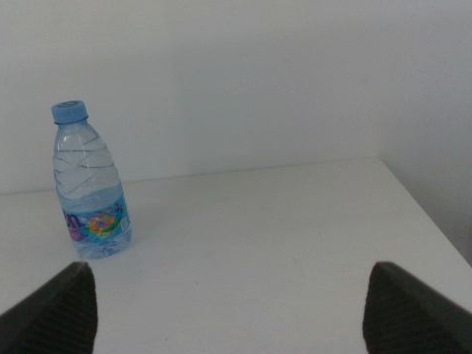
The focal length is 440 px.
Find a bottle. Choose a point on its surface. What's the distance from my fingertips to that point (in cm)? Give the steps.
Where the fingertips would meet: pixel (232, 294), depth ≈ 11.9 cm
Bottle: pixel (90, 192), depth ≈ 44.6 cm
Ahead = object depth - fingertip depth = 44.6 - 11.9 = 32.7 cm
Right of the fingertips ≈ -12.3 cm
Down from the fingertips ≈ -1.6 cm
Straight-line distance = √(ahead² + right² + down²) = √(32.7² + (-12.3)² + (-1.6)²) = 35.0 cm
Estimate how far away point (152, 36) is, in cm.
57.0
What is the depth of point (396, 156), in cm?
63.6
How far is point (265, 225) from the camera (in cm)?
50.0
